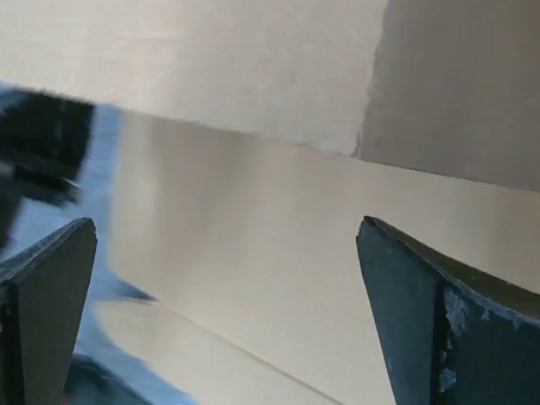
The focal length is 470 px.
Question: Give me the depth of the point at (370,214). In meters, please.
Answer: The distance between the lens and the point at (370,214) is 0.285m.

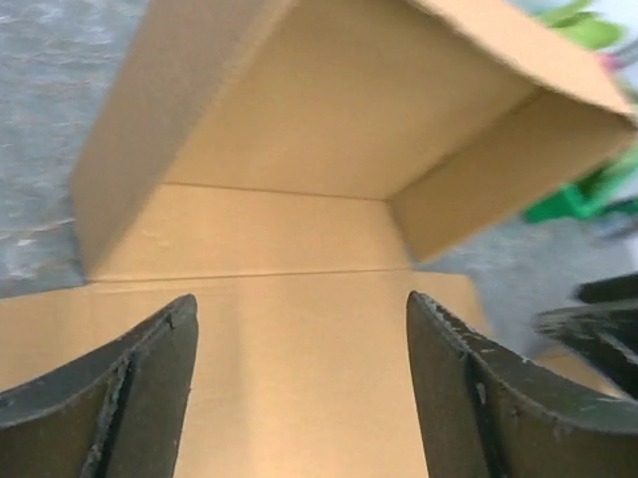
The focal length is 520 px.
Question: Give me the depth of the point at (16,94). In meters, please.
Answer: The distance between the lens and the point at (16,94) is 0.266m.

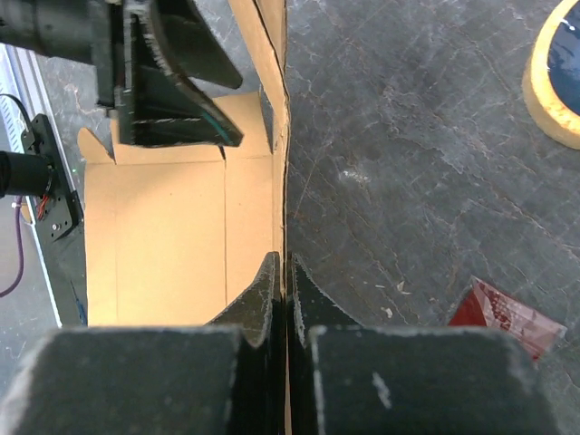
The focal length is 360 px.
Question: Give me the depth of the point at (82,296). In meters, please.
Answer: The distance between the lens and the point at (82,296) is 0.508m.

